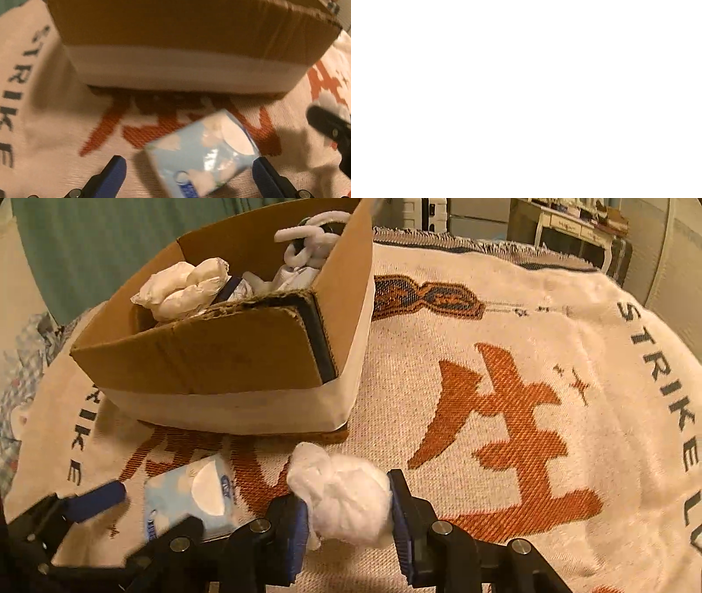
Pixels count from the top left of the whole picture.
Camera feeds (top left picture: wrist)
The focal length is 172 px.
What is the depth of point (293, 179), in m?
0.128
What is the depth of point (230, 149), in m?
0.120
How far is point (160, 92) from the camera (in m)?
0.163
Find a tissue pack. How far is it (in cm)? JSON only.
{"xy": [203, 161], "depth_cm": 11.4}
